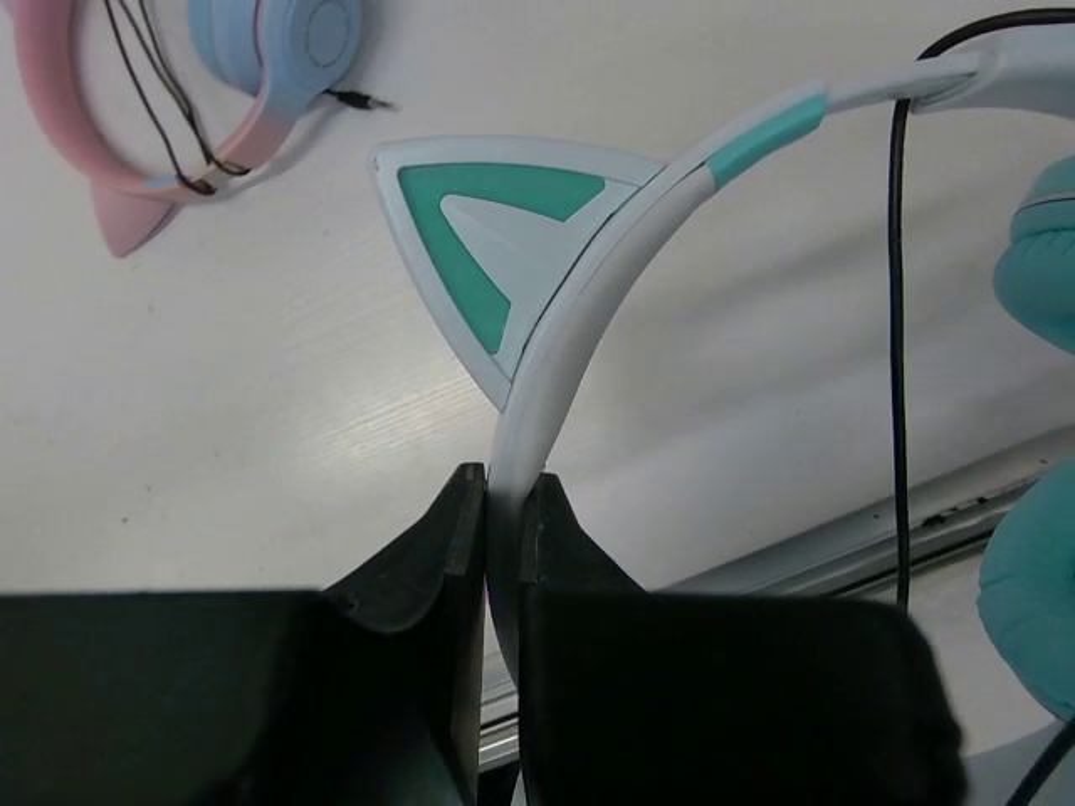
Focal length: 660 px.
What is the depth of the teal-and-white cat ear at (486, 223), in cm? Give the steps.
Physical size: about 3.9 cm
Edges: (376, 150), (565, 275)
Apparent size = sqrt((565 - 376)^2 + (275 - 150)^2) = 227 px
Distance from the camera = focal length * physical size / apparent size = 660 * 3.9 / 227 = 11.3 cm
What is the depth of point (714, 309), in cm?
35.4
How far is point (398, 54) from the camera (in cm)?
36.7
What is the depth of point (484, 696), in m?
0.11
